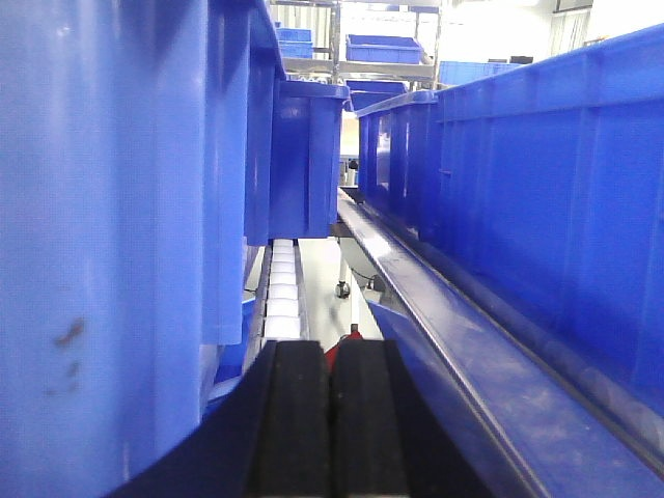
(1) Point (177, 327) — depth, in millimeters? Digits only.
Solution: 187
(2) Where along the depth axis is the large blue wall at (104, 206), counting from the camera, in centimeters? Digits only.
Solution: 14.6
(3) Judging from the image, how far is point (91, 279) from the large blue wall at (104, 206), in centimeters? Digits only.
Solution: 2.1
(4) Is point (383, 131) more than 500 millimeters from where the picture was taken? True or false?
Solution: True
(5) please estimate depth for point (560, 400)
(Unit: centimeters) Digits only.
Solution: 25.2
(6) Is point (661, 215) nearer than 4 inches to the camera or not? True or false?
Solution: False
